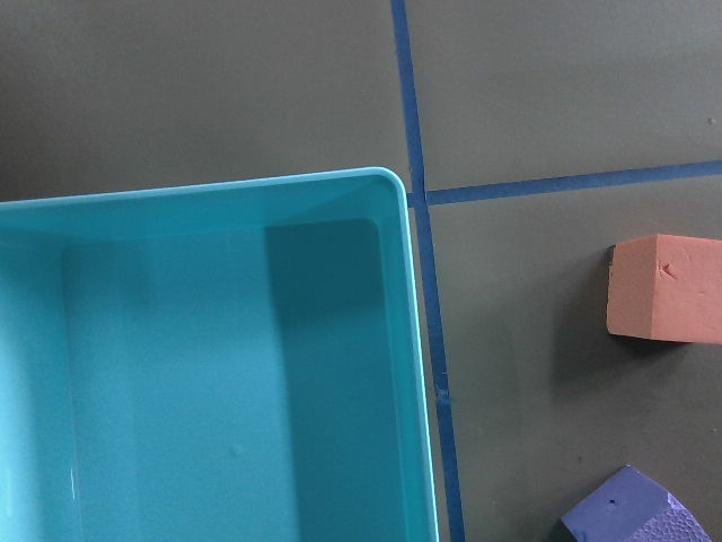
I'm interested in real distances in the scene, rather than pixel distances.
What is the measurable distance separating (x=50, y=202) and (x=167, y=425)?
0.551 ft

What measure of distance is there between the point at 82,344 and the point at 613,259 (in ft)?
1.207

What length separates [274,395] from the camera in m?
0.358

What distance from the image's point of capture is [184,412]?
0.358 m

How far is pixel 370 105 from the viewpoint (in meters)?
0.363

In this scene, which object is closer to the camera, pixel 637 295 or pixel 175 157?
pixel 637 295

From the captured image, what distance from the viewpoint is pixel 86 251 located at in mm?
359

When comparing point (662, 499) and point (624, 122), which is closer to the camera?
point (662, 499)

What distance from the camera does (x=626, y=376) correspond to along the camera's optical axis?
0.361m

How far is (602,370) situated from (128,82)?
15.10 inches

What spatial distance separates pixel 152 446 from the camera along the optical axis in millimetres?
358

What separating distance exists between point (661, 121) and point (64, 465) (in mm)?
471

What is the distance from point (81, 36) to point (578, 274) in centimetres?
38.2

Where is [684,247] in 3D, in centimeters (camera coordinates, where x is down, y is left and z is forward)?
(-1.5, -18.8, 30.5)

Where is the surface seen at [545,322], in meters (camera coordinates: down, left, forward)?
(0.033, -0.127, 0.361)

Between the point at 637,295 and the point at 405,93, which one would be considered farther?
the point at 405,93

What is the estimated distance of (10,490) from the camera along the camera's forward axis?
0.313m

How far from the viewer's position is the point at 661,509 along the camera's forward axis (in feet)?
0.991

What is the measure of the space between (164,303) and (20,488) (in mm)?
140

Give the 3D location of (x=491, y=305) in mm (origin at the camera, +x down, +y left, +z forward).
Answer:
(22, -89, 362)

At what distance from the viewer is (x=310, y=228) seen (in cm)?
36.1
